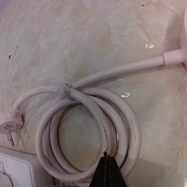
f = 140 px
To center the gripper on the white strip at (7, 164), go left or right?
Left
